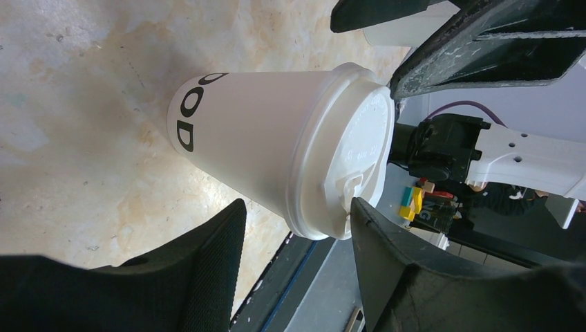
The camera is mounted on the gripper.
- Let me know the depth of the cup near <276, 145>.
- 127 mm
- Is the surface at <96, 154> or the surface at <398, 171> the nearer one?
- the surface at <96, 154>
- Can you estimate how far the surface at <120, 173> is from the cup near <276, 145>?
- 105 mm
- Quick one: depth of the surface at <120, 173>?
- 172 mm
